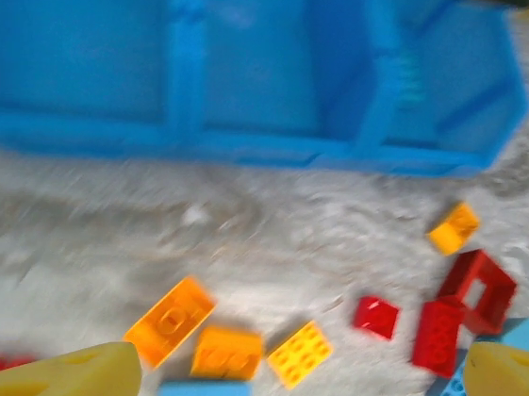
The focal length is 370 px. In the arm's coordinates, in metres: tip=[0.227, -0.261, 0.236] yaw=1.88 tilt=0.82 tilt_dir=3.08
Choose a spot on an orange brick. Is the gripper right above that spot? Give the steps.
Orange brick: pixel (185, 307)
Where the gripper would land: (204, 346)
Error right in the image ~ -0.016 m
Error up in the image ~ 0.026 m
Image right, in the arm's axes = (cos(yaw), sin(yaw)) = (cos(1.88), sin(1.88)) = (-0.304, 0.953)
Image up, in the arm's axes = (-sin(yaw), cos(yaw)) = (-0.953, -0.304)
Move = error right * image right + error up * image up = -0.016 * (-0.304, 0.953) + 0.026 * (-0.953, -0.304) = (-0.020, -0.023) m
Goal = tip + move = (0.227, -0.261) + (-0.020, -0.023) = (0.207, -0.284) m
Length of the move = sqrt((-0.020)**2 + (-0.023)**2) = 0.030 m
Lined up (within 0.02 m)? 0.030 >= 0.02, so no
